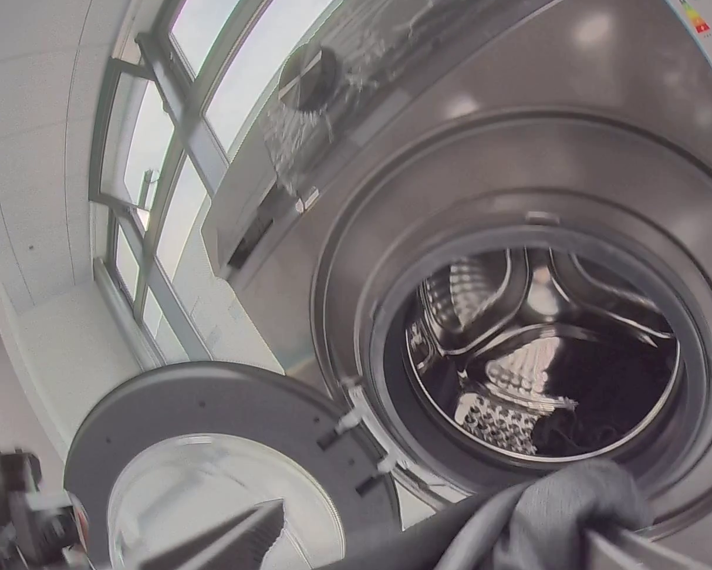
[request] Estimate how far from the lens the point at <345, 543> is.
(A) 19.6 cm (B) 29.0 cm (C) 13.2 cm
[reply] (B) 29.0 cm
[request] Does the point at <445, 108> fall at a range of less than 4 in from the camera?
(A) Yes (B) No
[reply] (B) No
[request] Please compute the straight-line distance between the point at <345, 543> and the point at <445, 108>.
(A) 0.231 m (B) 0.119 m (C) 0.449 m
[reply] (C) 0.449 m
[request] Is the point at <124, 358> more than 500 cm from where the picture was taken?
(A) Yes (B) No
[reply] (B) No
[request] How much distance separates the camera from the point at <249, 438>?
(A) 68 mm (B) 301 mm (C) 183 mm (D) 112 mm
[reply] (B) 301 mm
